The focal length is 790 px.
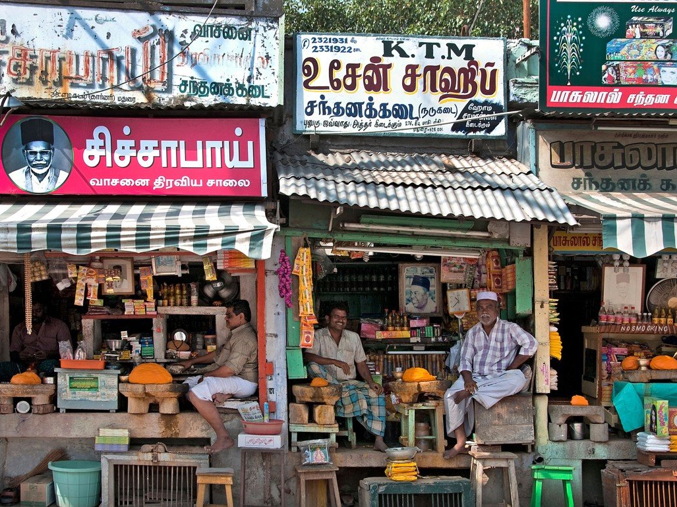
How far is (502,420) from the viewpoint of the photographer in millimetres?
7517

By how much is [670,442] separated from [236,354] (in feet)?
13.6

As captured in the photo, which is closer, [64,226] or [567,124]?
[64,226]

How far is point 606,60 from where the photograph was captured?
26.5 feet

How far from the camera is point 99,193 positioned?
748 centimetres

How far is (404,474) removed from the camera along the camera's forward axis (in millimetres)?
7113

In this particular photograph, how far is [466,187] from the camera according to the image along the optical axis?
768 centimetres

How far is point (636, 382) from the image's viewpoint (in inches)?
312

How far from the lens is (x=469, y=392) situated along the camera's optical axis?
297 inches

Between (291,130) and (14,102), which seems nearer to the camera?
(14,102)

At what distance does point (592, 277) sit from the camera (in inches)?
365

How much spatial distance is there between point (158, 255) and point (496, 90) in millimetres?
4008

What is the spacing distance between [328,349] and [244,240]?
75.1 inches

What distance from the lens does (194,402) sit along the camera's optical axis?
292 inches

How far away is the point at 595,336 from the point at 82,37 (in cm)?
610

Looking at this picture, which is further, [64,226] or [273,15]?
[273,15]

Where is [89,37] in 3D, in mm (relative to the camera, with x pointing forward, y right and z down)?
(7783, -2437, -2118)

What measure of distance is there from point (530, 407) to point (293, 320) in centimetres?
242

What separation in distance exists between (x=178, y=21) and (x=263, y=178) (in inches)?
72.9

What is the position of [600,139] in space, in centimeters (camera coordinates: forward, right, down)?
(829, 275, -120)

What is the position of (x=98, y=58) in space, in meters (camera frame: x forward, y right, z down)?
(7.78, -2.35, -1.91)
